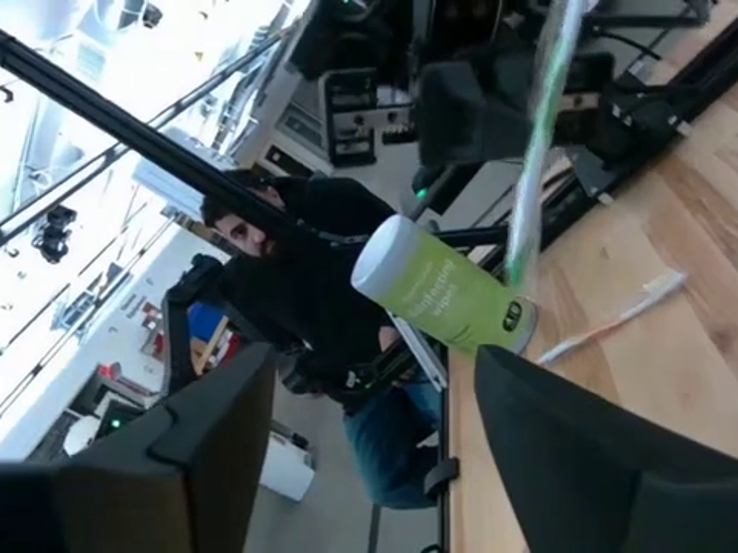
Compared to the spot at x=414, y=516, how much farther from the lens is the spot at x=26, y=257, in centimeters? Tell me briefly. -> Close to 268.0 cm.
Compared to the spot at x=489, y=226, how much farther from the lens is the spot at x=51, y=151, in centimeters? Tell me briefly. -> Close to 324.7 cm.
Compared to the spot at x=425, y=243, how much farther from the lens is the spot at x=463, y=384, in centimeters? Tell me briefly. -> Close to 10.0 cm.
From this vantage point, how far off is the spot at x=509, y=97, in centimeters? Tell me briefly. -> The spot at x=509, y=97 sits about 27.7 cm away.
